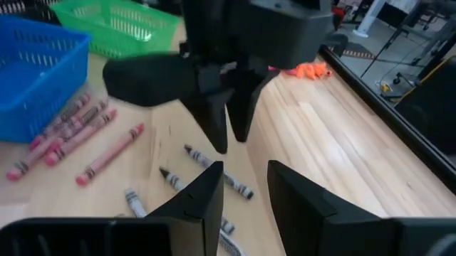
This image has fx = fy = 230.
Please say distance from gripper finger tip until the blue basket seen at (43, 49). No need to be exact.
13 inches

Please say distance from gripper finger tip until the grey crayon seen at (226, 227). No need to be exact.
4 inches

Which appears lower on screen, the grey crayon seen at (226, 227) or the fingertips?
the grey crayon seen at (226, 227)

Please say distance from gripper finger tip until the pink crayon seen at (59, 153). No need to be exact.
8 inches

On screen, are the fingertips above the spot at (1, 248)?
yes

